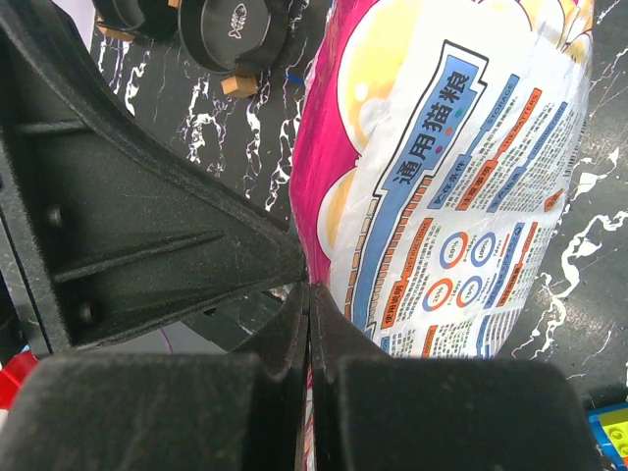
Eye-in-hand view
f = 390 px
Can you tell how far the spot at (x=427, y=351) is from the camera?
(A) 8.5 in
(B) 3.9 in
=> A
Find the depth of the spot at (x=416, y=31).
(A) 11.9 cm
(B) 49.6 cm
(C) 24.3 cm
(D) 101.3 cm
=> A
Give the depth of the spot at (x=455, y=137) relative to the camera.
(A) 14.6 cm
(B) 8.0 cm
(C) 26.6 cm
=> A
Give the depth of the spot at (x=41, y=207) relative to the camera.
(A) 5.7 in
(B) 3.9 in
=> B
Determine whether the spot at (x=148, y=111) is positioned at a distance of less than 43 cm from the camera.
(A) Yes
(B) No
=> B
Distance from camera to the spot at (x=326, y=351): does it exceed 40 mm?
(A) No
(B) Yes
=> B
